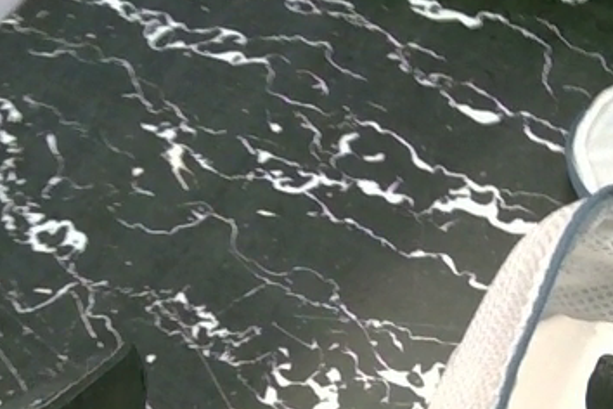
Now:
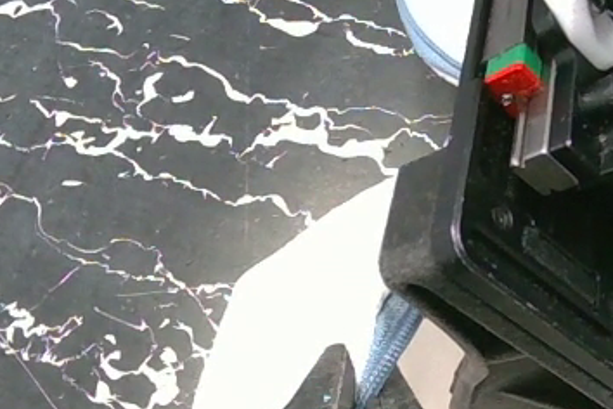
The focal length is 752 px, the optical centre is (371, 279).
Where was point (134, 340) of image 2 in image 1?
[304, 356]
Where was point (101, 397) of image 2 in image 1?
[269, 400]
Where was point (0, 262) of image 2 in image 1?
[194, 269]
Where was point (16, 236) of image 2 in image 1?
[211, 249]
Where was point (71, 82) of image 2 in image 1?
[276, 127]
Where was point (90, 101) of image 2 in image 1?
[291, 146]
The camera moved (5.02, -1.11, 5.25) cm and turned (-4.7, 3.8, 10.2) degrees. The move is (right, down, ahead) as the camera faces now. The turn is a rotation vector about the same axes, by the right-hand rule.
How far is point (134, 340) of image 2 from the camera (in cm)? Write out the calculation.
Same point in image 1: (304, 356)
Lens distortion: small
Without the rotation = (304, 356) rotated by (4.7, -3.8, -10.2) degrees = (263, 310)
Shift in x = 263 - 134 = 129 px
Pixels from centre = 263 - 371 = -108 px
Depth = (focal length · move right - pixels from centre · move ahead) / shift = (752 · 5.02 - (-108) · 5.25) / 129 = (3775.04 - (-567)) / 129 = 4342.04 / 129 = 33.7 cm
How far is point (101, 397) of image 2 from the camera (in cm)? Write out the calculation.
Same point in image 1: (269, 400)
Lens distortion: small
Without the rotation = (269, 400) rotated by (4.7, -3.8, -10.2) degrees = (237, 359)
Shift in x = 237 - 101 = 136 px
Pixels from centre = 237 - 371 = -134 px
Depth = (focal length · move right - pixels from centre · move ahead) / shift = (752 · 5.02 - (-134) · 5.25) / 136 = (3775.04 - (-703.5)) / 136 = 4478.54 / 136 = 32.9 cm
